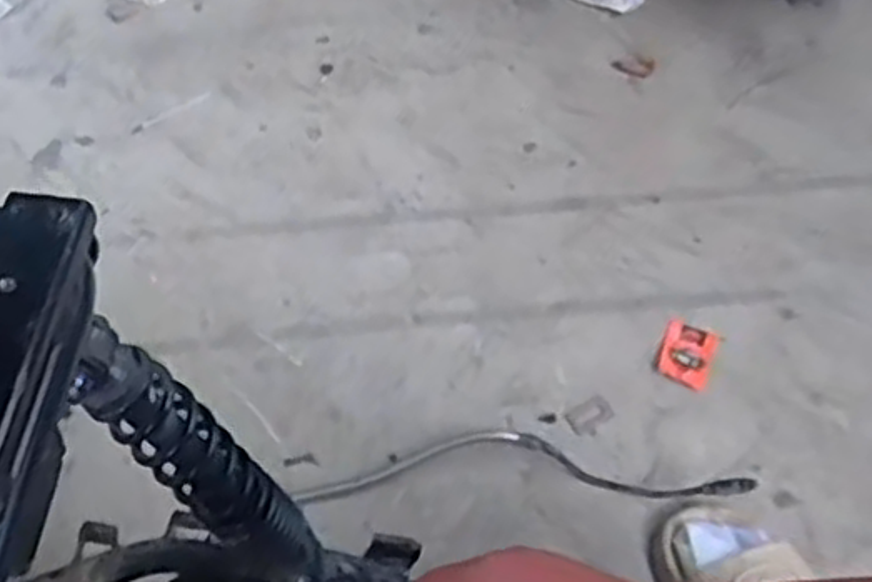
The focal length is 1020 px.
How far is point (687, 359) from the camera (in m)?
1.062
